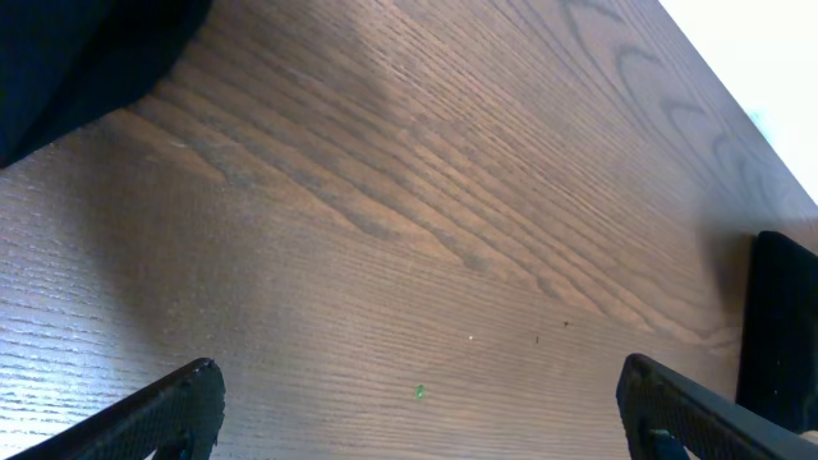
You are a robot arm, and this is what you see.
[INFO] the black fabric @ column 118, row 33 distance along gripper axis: 10.3 centimetres.
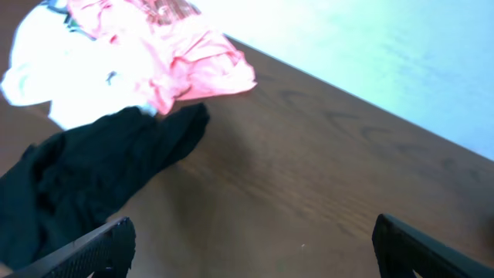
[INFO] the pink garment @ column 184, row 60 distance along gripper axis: 42.9 centimetres.
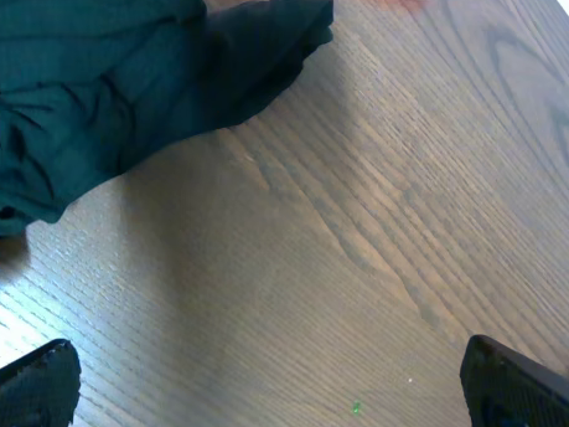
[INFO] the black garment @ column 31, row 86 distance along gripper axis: 11.5 centimetres.
